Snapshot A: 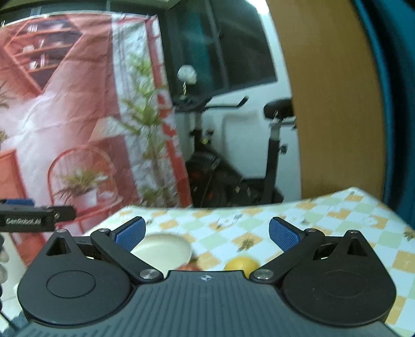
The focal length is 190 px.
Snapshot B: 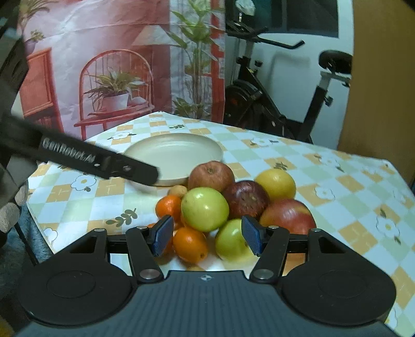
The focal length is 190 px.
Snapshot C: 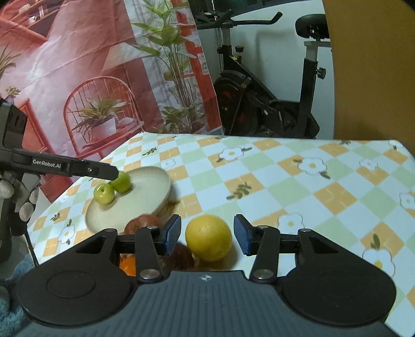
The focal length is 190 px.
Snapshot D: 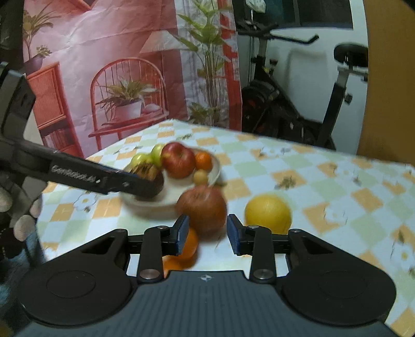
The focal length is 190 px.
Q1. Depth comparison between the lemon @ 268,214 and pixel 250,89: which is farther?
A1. pixel 250,89

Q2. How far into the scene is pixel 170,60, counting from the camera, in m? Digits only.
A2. 0.908

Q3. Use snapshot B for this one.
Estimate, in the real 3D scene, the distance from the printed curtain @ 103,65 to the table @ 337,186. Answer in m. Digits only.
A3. 1.039

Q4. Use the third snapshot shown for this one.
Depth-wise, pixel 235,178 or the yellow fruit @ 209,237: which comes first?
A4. yellow fruit @ 209,237

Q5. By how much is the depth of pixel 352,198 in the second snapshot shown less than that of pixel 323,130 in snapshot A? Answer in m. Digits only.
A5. 0.252

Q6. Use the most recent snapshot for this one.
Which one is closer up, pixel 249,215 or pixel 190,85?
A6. pixel 249,215

